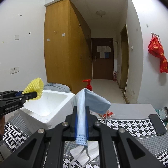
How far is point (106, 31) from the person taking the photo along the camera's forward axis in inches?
121.85

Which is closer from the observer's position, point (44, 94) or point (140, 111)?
point (44, 94)

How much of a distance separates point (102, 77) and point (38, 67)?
3093 mm

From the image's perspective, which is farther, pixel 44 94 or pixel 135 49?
pixel 135 49

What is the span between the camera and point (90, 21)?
238.5 cm

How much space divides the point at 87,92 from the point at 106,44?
384.3cm

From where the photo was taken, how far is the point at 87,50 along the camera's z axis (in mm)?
2774

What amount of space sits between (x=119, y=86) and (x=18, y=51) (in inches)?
123.79

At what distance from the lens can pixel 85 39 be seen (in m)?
2.44

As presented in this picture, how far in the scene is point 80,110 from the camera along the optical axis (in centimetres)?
9.9

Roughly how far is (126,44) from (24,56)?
109.04 inches

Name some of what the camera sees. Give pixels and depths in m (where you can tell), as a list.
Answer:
- box (57, 92): 0.325 m
- houndstooth tablecloth (126, 124): 0.317 m
- black phone (157, 124)
- folded blue face mask (93, 101): 0.143 m
- net (34, 85)

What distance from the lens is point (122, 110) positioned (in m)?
0.42

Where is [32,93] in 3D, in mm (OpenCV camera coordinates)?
(-139, 26, 181)

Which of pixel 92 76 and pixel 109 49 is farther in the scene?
pixel 92 76

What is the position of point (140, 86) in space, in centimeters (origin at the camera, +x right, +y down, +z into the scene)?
(95.6, 2.7, 107.8)

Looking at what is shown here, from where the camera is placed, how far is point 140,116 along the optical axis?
0.35 metres

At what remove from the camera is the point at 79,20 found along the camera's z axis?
171.4 cm
